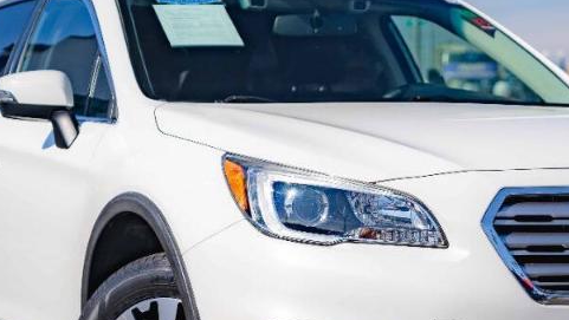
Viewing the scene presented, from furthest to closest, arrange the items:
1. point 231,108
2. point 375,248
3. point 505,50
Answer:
1. point 505,50
2. point 231,108
3. point 375,248

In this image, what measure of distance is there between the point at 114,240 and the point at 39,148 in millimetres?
737

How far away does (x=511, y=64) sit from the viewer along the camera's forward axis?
654 centimetres

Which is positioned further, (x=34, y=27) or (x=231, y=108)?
(x=34, y=27)

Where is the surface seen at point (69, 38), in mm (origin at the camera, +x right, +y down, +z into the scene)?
(-788, -446, 6232)

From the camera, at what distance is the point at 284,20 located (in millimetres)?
6155

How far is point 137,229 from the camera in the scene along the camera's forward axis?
17.1ft

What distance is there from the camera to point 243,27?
604 cm

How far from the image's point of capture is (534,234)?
453cm

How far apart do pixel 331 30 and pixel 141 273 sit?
1623mm

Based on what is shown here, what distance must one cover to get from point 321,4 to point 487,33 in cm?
74

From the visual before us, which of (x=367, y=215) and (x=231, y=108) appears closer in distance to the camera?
(x=367, y=215)

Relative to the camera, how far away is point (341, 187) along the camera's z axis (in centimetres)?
453

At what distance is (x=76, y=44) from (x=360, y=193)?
1.95m

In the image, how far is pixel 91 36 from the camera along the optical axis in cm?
600

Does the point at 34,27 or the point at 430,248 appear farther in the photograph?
the point at 34,27

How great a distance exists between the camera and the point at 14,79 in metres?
5.63

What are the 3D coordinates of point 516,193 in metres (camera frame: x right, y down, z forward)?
(0.63, 0.09, 4.54)

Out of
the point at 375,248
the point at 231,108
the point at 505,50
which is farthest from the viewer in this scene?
the point at 505,50

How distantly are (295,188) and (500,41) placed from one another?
7.47ft

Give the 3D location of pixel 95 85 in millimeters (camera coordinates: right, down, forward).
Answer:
(-649, -255, 5827)

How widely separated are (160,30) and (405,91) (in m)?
0.89

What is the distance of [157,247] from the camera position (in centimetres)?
518
